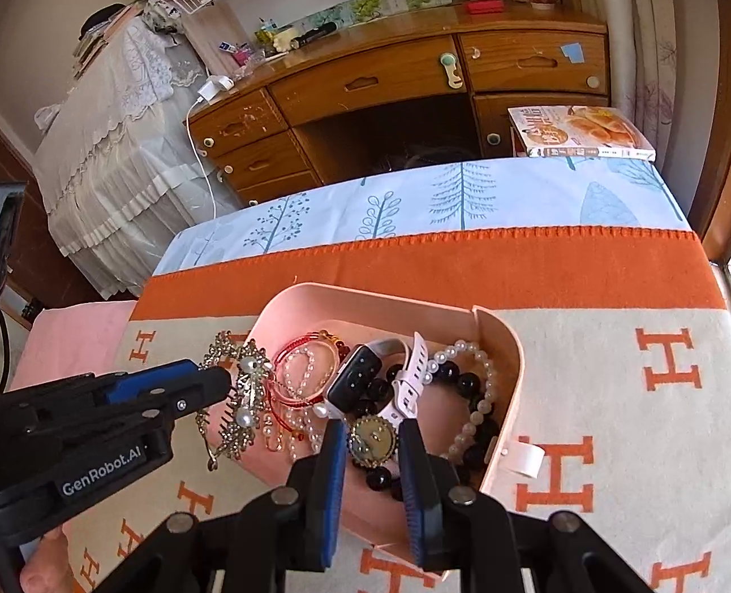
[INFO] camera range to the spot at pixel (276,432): 8.8 inches
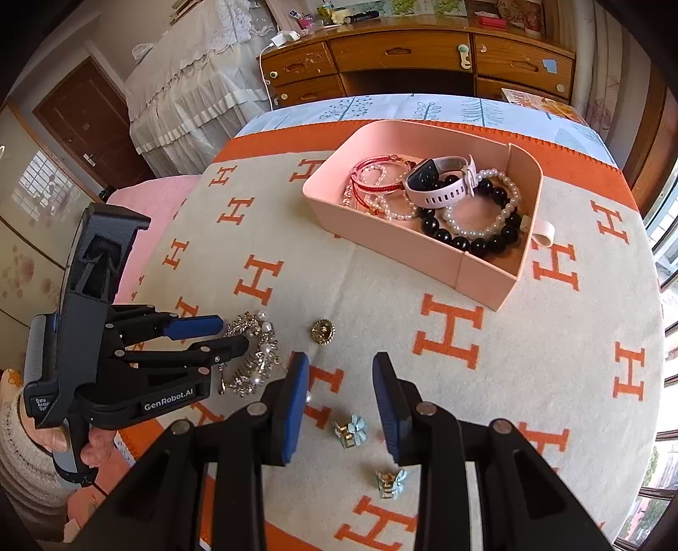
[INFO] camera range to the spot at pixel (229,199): 12.4 inches
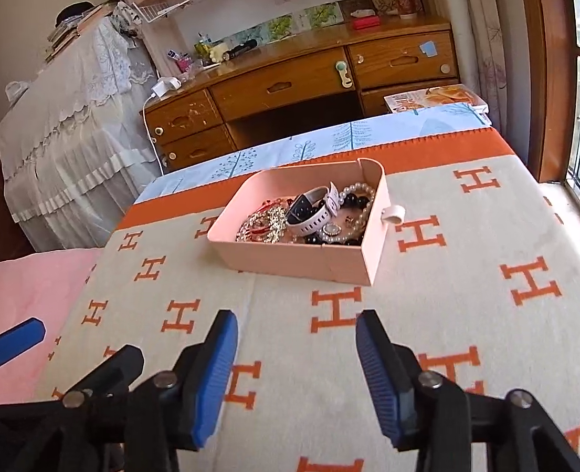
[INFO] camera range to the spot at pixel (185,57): 51.8 inches
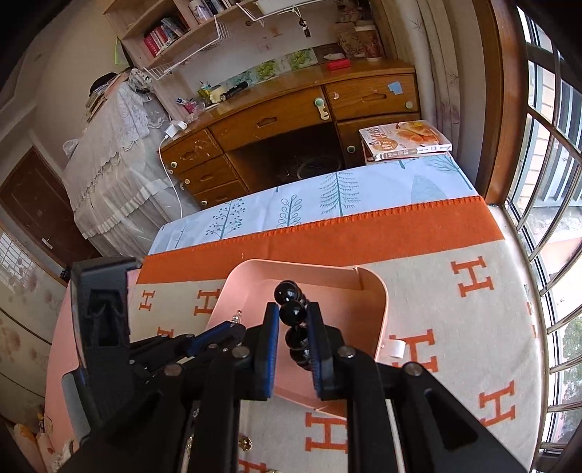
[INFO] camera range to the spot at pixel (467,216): 8.7 inches
